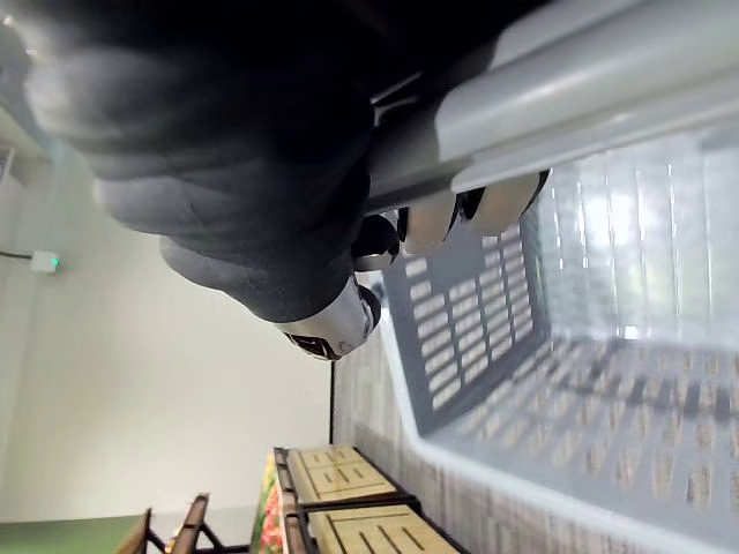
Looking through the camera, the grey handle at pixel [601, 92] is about five centimetres away.
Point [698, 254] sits twenty-four centimetres from the camera.
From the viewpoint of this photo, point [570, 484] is twenty centimetres away.
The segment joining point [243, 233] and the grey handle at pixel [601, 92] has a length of six centimetres.
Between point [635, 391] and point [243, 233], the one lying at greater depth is point [635, 391].
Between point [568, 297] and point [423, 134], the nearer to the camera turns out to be point [423, 134].
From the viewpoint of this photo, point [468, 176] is seven centimetres away.
